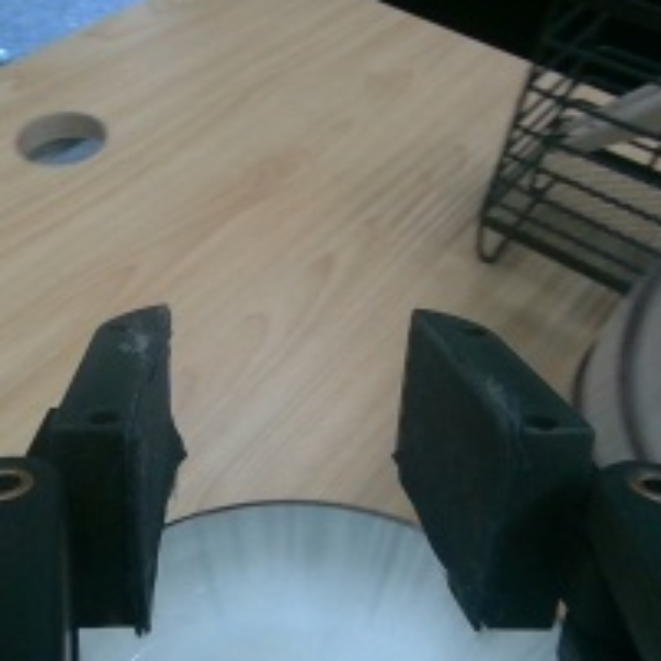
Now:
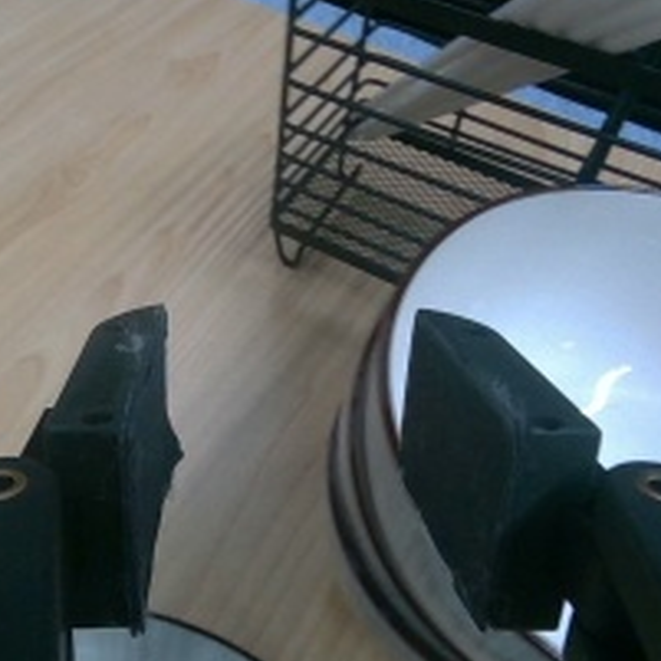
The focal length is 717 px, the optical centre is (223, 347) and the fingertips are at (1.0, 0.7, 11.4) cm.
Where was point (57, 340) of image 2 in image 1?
[276, 303]
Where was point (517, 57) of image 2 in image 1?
out of view
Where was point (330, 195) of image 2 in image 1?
[526, 204]
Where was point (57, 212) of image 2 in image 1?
[272, 196]
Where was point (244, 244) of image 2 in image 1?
[444, 239]
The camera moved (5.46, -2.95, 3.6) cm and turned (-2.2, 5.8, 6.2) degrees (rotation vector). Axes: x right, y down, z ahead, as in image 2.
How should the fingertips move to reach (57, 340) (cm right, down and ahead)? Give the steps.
Match in image 1: (276, 303)
Lens distortion: small
With the camera's turn undone = (276, 303) rotated by (2.2, -5.8, -6.2) degrees = (197, 274)
Disparity in x = 197 - 57 = 140 px
Pixels from centre = 197 - 223 = -26 px
Depth = (focal length * move right - pixels from centre * move ahead) / disparity = (717 * 5.46 - (-26) * 3.6) / 140 = (3914.82 - (-93.6)) / 140 = 4008.42 / 140 = 28.6 cm
Right of the camera = (x - centre x) * depth / focal length = (57 - 223) * 28.6 / 717 = -6.6 cm
Down from the camera = (y - centre y) * depth / focal length = (340 - 347) * 28.6 / 717 = -0.3 cm
Offset = (right, down, depth) - fingertips = (-6.6, -0.3, 28.6) - (1.0, 0.7, 11.4) = (-7.6, -1.0, 17.2) cm
Would the fingertips close on that exact spot? no
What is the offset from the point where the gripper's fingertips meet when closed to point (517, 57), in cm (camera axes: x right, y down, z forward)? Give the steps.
Match in image 1: out of view, so can't triangulate
Depth ≈ 18.7 cm
Right of the camera = (x - centre x) * depth / focal length = (517 - 223) * 18.7 / 717 = 7.7 cm
Down from the camera = (y - centre y) * depth / focal length = (57 - 347) * 18.7 / 717 = -7.6 cm
Offset = (right, down, depth) - fingertips = (7.7, -7.6, 18.7) - (1.0, 0.7, 11.4) = (6.7, -8.3, 7.3) cm
Would the fingertips close on that exact spot? no
